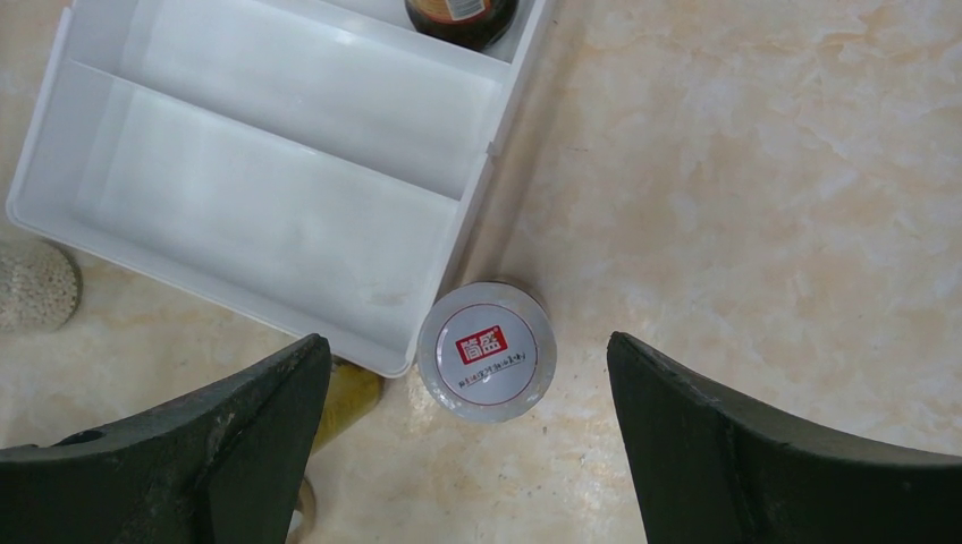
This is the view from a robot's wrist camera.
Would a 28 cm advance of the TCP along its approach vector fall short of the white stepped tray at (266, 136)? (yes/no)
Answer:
No
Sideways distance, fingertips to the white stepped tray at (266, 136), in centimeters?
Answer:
Approximately 13.6 cm left.
